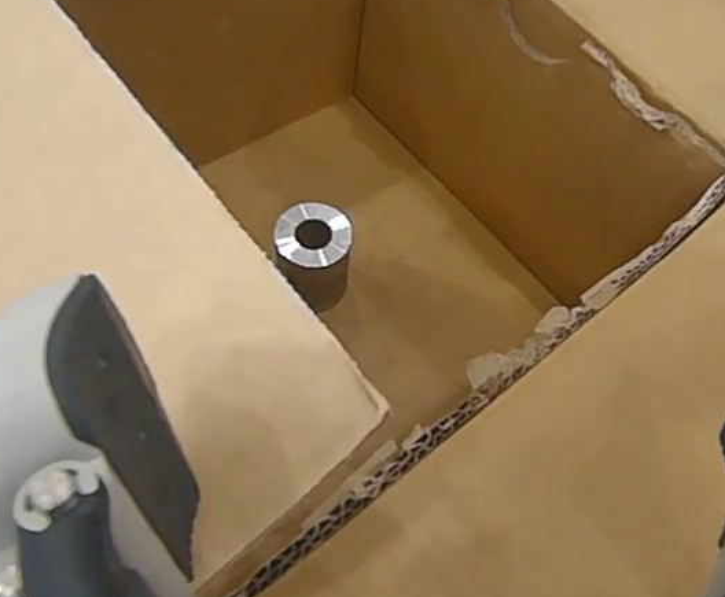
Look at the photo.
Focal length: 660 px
What margin of depth does the spot at pixel (670, 26) have over the spot at pixel (672, 592)?
[A] 11.7 centimeters
[B] 49.9 centimeters
[C] 19.0 centimeters
[D] 30.7 centimeters
Answer:
A
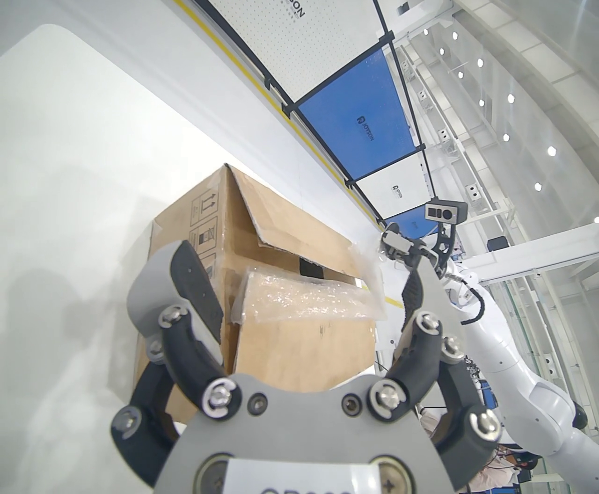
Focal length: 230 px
What margin of depth does the spot at pixel (382, 15) have over the spot at pixel (140, 454)?
[A] 356.5 centimeters
[B] 157.7 centimeters
[C] 536.1 centimeters
[D] 237.1 centimeters
Answer:
B
